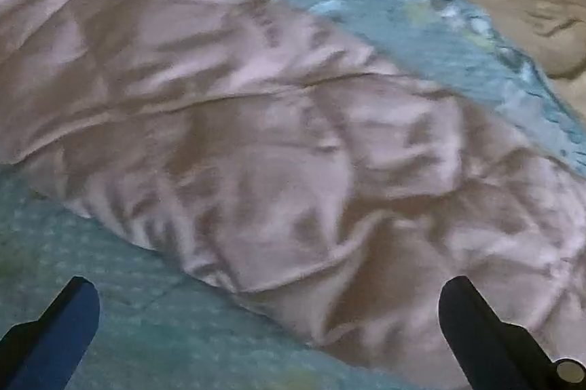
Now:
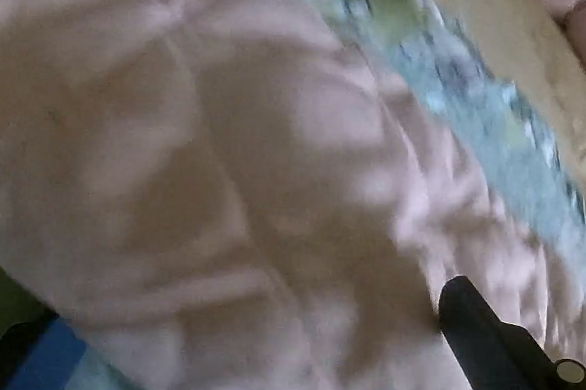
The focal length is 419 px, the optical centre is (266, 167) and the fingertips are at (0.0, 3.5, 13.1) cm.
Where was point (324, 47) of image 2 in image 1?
out of view
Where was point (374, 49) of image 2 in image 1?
out of view
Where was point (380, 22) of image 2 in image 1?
out of view
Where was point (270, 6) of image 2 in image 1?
out of view
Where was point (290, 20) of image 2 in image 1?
out of view
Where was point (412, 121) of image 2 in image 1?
[263, 14]
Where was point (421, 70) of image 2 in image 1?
out of view
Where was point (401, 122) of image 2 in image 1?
[251, 18]
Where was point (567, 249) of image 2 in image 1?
[512, 108]
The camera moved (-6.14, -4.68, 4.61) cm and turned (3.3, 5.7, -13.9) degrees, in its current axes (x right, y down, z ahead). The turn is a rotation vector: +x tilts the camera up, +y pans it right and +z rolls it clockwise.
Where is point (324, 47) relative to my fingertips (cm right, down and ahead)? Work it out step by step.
Match in image 1: out of view, so can't triangulate
Estimated depth ≈ 14.5 cm
Right of the camera ≈ 2.1 cm
Down from the camera ≈ -4.3 cm
From the fingertips = (right, down, depth) − fingertips = (2.1, -4.3, 14.5) − (0.0, 3.5, 13.1) = (2.1, -7.8, 1.4) cm
If I closed now, would that point be between the fingertips? no
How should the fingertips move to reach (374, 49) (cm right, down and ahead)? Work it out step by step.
Match in image 1: out of view, so can't triangulate
Estimated depth ≈ 22.6 cm
Right of the camera ≈ 6.2 cm
Down from the camera ≈ -6.7 cm
From the fingertips = (right, down, depth) − fingertips = (6.2, -6.7, 22.6) − (0.0, 3.5, 13.1) = (6.2, -10.2, 9.5) cm
If I closed now, would that point be between the fingertips? no
